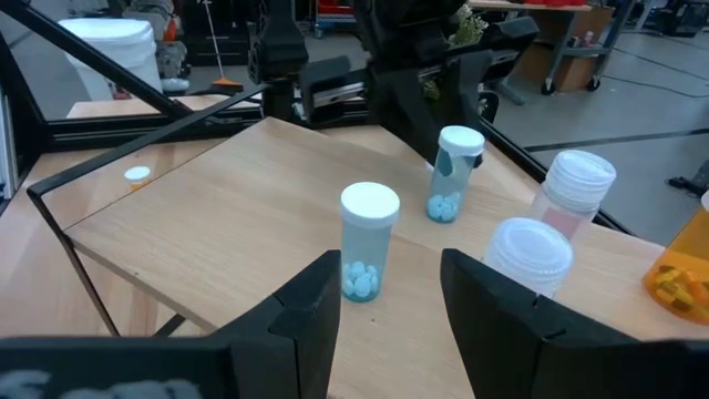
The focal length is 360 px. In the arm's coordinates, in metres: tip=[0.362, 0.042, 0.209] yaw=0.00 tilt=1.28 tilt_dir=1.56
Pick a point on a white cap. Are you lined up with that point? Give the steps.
White cap: at (370, 203)
Where the gripper would land, going straight down: (373, 379)
Gap right in the picture ≈ -0.004 m
Gap up in the picture ≈ 0.047 m
Picture right, in the arm's axes = (cos(yaw), sin(yaw)) = (cos(0.00), sin(0.00)) = (1.000, 0.000)
Picture up, in the arm's axes = (-sin(yaw), cos(yaw)) = (0.000, 1.000)
Move = gap right * picture right + gap up * picture up = -0.004 * (1.000, 0.000) + 0.047 * (0.000, 1.000) = (-0.004, 0.047) m
Target = tip + move = (0.362, 0.042) + (-0.004, 0.047) = (0.358, 0.089) m
Length of the move = sqrt((-0.004)^2 + 0.047^2) = 0.047 m
Lined up (within 0.02 m)? 0.047 >= 0.02, so no
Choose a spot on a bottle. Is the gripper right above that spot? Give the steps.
Bottle: at (461, 142)
Where the gripper would land, going straight down: (373, 379)
Gap right in the picture ≈ 0.050 m
Gap up in the picture ≈ 0.110 m
Picture right, in the arm's axes = (cos(yaw), sin(yaw)) = (cos(0.00), sin(0.00)) = (1.000, 0.000)
Picture up, in the arm's axes = (-sin(yaw), cos(yaw)) = (0.000, 1.000)
Move = gap right * picture right + gap up * picture up = 0.050 * (1.000, 0.000) + 0.110 * (0.000, 1.000) = (0.050, 0.110) m
Target = tip + move = (0.362, 0.042) + (0.050, 0.110) = (0.412, 0.152) m
Length of the move = sqrt(0.050^2 + 0.110^2) = 0.121 m
Lined up (within 0.02 m)? 0.121 >= 0.02, so no
